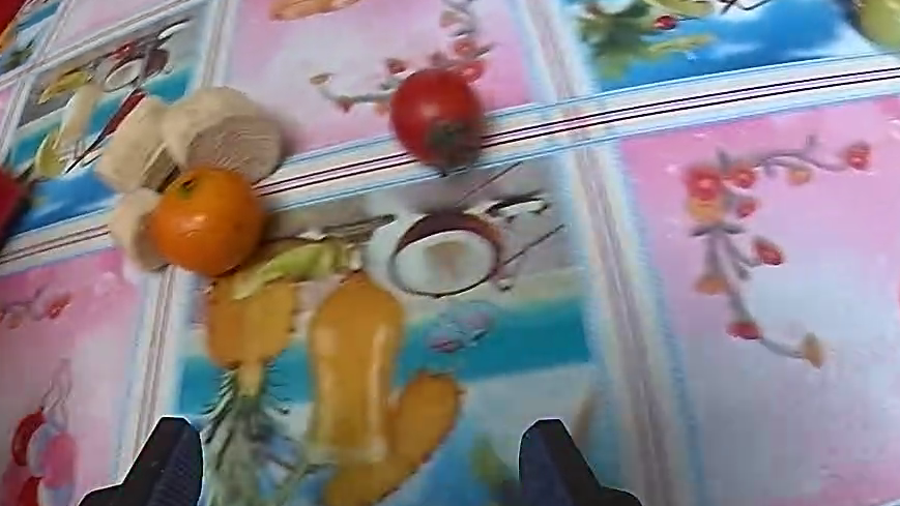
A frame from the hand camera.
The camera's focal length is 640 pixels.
Input: Would the red tomato at pixel [434, 106] have to shift right in the image to move horizontally toward the orange at pixel [204, 222]?
Output: no
Input: Is a rightward sweep from the image centre the one that risks meeting the orange at pixel [204, 222]?
Output: no
